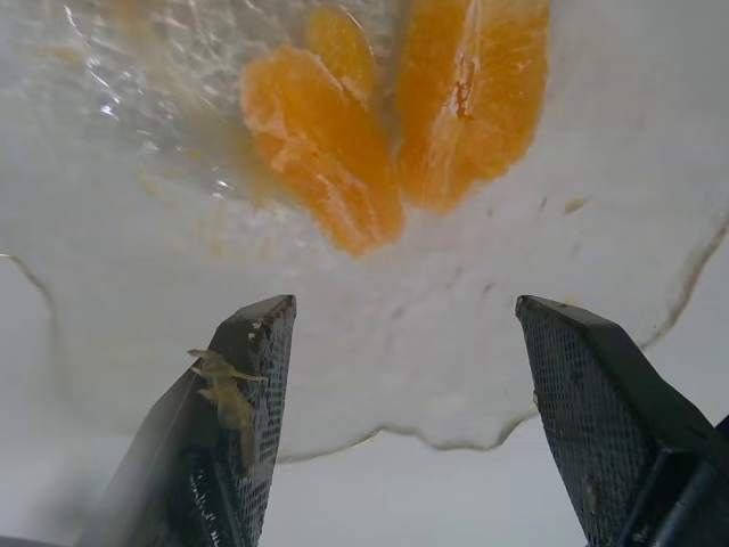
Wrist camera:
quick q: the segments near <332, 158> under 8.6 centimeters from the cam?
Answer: No.
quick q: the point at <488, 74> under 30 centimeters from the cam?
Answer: Yes.
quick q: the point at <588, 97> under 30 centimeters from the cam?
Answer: Yes.
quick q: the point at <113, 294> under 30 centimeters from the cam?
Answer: Yes.
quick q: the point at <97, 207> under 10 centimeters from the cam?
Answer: No.
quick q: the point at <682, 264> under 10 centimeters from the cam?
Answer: No.
